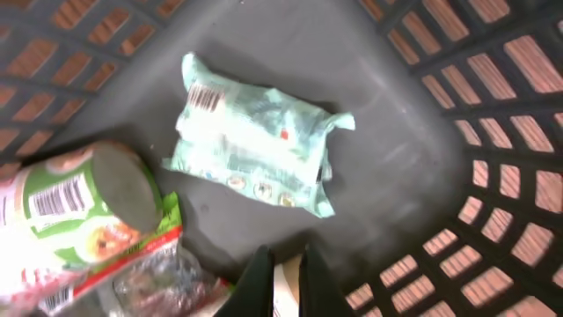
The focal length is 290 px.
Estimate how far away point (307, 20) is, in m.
0.198
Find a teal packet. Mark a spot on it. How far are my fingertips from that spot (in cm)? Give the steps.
Where the fingertips would meet: at (279, 260), depth ≈ 9.5 cm
Teal packet: at (251, 146), depth ≈ 18.5 cm
Ahead = object depth − fingertip depth = 18.5 − 9.5 = 9.0 cm
Right of the fingertips ≈ -1.9 cm
Down from the fingertips ≈ -4.2 cm
Total distance = √(ahead² + right² + down²) = √(9.0² + (-1.9)² + (-4.2)²) = 10.1 cm
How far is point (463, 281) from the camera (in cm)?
15.1
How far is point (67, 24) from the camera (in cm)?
14.3
